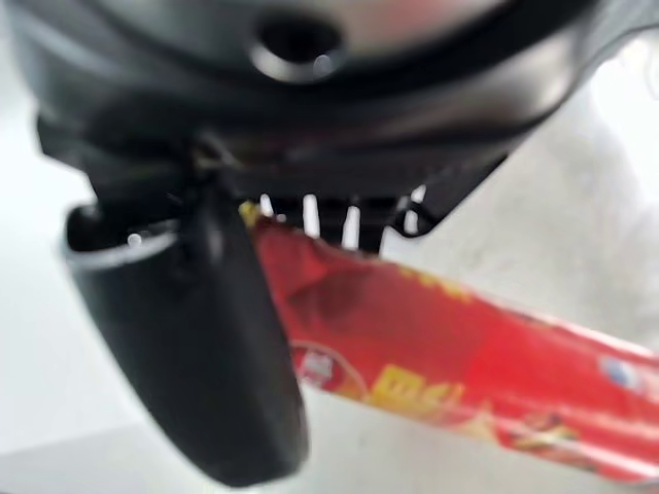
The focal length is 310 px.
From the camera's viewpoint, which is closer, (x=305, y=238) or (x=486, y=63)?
(x=486, y=63)

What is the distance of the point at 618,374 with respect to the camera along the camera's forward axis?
0.102m

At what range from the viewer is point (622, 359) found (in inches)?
4.13

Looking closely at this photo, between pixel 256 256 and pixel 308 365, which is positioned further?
pixel 308 365

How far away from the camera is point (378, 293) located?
0.100 meters

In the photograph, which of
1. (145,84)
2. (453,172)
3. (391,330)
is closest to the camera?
(145,84)

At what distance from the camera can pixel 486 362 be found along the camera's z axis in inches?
3.93

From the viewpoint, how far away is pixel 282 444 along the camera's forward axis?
65 millimetres

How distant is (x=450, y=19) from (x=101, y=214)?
0.063m

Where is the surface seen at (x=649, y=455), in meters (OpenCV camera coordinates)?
(0.109, 0.067, 0.102)

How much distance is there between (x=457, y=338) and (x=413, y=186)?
0.185ft

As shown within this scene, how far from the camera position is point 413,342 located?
0.098 m

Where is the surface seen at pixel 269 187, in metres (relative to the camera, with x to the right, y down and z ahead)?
(-0.013, -0.015, 0.066)

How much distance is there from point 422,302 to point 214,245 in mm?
73

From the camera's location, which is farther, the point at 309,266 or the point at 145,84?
the point at 309,266

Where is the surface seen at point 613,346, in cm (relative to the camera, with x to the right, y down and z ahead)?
(10.0, 3.1, 10.8)

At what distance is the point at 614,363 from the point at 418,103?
0.116 meters

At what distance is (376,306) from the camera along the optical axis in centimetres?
9.9

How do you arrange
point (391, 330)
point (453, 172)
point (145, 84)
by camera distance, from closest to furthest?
point (145, 84) → point (453, 172) → point (391, 330)

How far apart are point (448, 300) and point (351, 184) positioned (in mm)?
60

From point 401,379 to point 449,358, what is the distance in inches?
0.66

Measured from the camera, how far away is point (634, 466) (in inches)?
4.14

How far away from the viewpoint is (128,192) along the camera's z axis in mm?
54
